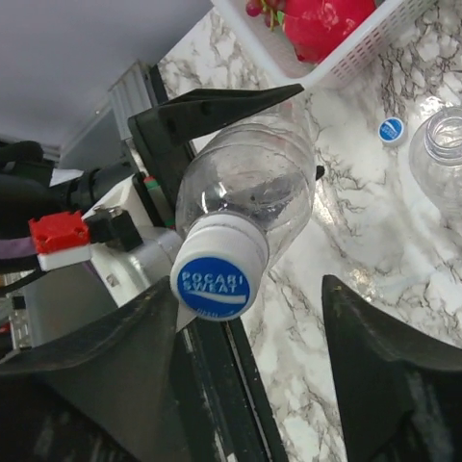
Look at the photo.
Looking at this frame, how far are the fingertips from the cap near (220,262), in mm? Tell me briefly. -> 34 mm away.
